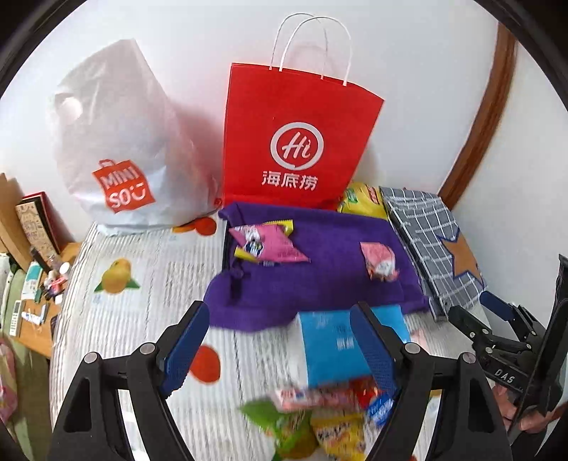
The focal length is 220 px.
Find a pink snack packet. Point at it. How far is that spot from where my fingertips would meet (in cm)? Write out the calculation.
Where the fingertips would meet: pixel (279, 303), depth: about 13.1 cm
Pink snack packet: pixel (267, 242), depth: about 30.0 cm
Forward = object depth - fingertip depth = 30.0 - 13.1 = 16.9 cm
Right of the fingertips: about -1.8 cm
Down from the fingertips: about -4.0 cm
Total distance = sqrt(forward^2 + right^2 + down^2) = sqrt(16.9^2 + (-1.8)^2 + (-4.0)^2) = 17.5 cm
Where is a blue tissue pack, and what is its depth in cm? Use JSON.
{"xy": [324, 353], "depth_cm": 21.1}
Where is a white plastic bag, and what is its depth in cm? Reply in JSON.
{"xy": [125, 159], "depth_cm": 21.7}
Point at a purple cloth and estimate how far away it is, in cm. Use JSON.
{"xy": [251, 296], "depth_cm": 30.1}
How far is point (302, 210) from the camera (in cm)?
40.0
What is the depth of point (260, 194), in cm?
37.9
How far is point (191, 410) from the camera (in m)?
0.186
